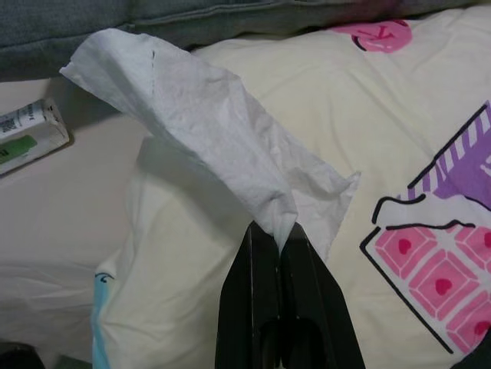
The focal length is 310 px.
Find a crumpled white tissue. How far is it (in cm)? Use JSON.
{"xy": [207, 145], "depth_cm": 9.5}
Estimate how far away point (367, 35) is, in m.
0.252
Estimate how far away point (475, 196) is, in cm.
18.3
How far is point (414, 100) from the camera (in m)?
0.212
